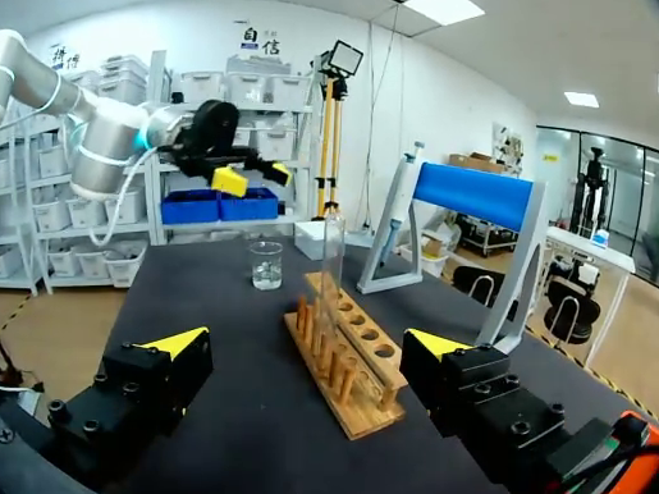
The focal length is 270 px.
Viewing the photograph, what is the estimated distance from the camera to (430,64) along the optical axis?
2.681 meters

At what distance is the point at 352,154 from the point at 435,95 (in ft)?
4.940

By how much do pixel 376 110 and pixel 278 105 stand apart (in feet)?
4.395

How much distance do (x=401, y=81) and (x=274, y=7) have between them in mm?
1621

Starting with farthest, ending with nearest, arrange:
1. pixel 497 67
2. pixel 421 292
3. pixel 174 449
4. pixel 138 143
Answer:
pixel 497 67 > pixel 421 292 > pixel 138 143 > pixel 174 449

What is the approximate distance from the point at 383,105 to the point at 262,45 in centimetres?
141.2

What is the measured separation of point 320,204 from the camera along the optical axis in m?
1.977

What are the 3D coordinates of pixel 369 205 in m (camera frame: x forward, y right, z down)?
(2.925, 0.438, -0.454)

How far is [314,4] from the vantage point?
1870 millimetres

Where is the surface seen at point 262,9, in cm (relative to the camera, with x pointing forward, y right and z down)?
(176.0, -57.9, -225.2)

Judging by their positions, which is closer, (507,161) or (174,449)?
(174,449)

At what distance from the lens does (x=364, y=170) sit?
108.22 inches

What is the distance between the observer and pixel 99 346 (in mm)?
1068

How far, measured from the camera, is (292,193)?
247.8 centimetres

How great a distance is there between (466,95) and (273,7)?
110.39 inches

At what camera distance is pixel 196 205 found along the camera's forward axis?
165.0 centimetres

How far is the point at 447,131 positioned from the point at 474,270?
2679 mm

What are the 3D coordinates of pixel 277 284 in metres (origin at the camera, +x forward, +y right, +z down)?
(0.538, -0.106, 0.077)

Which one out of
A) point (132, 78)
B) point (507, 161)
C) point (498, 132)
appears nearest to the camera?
point (132, 78)

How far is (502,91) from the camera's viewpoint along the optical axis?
3.354 metres

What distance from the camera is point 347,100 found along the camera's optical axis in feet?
7.946

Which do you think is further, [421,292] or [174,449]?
[421,292]

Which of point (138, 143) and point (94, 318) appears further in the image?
point (94, 318)
